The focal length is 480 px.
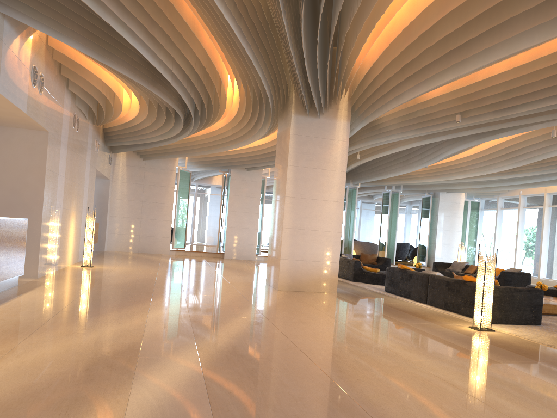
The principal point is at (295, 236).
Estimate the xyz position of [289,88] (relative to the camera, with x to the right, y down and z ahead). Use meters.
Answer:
(-0.11, -3.01, 9.79)

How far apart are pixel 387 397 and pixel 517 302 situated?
4.74 meters

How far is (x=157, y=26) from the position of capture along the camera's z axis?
6630mm

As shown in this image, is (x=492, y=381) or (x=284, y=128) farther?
(x=284, y=128)

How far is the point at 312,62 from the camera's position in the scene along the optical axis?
770 cm

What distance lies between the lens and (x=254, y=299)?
8.03 m

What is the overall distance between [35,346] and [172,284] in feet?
16.9

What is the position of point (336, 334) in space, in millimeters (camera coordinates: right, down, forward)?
(489, 1142, 5650)

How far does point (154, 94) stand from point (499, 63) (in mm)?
6136

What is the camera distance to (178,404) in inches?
119

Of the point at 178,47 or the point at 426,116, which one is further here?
the point at 426,116

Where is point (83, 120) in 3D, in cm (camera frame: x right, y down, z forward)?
(-509, -280, 1160)

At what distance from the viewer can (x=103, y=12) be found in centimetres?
573

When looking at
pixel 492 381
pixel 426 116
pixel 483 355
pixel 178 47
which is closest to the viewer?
pixel 492 381

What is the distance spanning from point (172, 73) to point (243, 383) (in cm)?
623

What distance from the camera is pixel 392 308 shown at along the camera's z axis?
8237 millimetres

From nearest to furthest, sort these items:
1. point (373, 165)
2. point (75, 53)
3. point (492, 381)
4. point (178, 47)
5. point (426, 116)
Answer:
point (492, 381)
point (178, 47)
point (75, 53)
point (426, 116)
point (373, 165)

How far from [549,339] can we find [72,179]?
982cm

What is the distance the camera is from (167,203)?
18570 mm

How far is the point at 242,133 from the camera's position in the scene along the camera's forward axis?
12.9 metres

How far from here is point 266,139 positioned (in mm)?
14992

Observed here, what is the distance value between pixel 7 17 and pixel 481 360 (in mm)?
6943

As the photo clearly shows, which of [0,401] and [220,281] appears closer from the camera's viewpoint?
[0,401]
